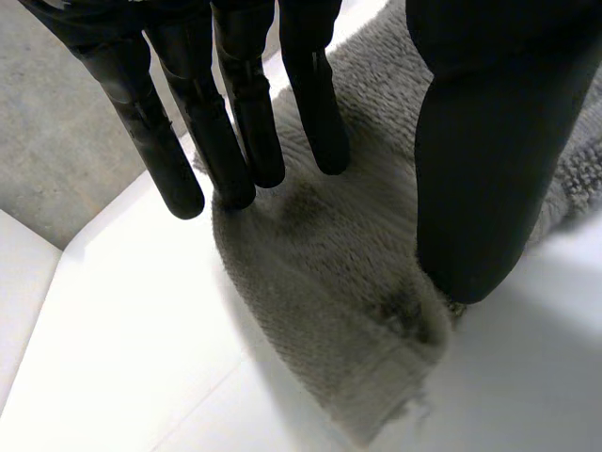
Judge whether pixel 72,170 lies more than 400 mm away from the camera. (Y/N)
Y

From the camera, how far is pixel 73,190 (mm)?
580 mm

What distance is pixel 85,224 from the camera at (mm)?
599 mm

Between pixel 72,170 and pixel 29,139, how far is it (mm)?
68 mm

Can you tell how far pixel 54,74 is from the camera (mm)?
524 mm

